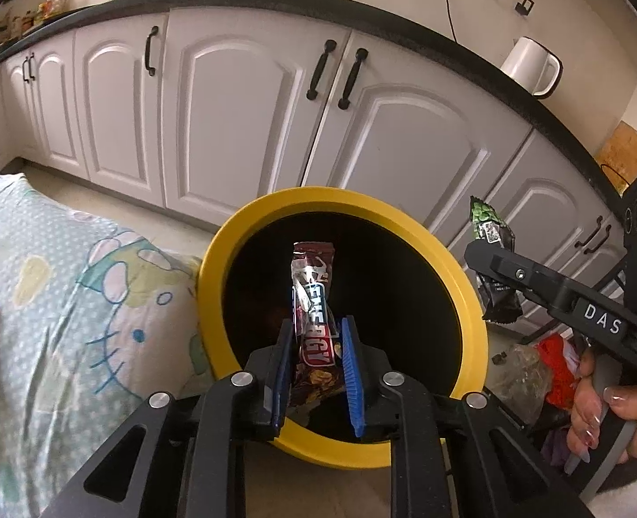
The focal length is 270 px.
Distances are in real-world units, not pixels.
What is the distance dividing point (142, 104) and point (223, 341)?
0.675m

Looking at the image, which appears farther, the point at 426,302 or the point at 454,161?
the point at 454,161

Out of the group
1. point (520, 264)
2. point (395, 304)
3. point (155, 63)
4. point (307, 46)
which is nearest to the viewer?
point (520, 264)

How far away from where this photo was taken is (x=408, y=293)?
0.322m

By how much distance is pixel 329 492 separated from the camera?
0.504 ft

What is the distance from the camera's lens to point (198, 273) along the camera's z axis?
18.4 centimetres

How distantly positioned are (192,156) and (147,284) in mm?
590

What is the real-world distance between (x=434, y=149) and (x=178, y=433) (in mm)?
564

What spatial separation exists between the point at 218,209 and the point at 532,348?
51.60 inches

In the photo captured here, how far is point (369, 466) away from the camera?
13.1cm

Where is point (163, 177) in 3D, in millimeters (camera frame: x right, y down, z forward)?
(-442, -235, 664)

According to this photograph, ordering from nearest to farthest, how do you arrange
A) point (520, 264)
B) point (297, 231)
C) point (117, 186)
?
1. point (520, 264)
2. point (297, 231)
3. point (117, 186)

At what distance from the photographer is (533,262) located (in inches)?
4.49

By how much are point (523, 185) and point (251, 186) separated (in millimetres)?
647

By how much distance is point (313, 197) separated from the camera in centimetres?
28.4

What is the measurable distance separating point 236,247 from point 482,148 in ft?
1.643

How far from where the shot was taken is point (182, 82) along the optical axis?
45.3cm

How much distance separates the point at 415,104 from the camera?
16.57 inches

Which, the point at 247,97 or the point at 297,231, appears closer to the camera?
the point at 297,231

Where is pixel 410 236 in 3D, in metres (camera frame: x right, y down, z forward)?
(0.107, -0.027, 0.304)

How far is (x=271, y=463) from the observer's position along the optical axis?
16.7 cm

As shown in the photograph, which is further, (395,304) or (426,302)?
(395,304)

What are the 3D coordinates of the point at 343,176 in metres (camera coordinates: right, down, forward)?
(0.054, -0.180, 0.570)
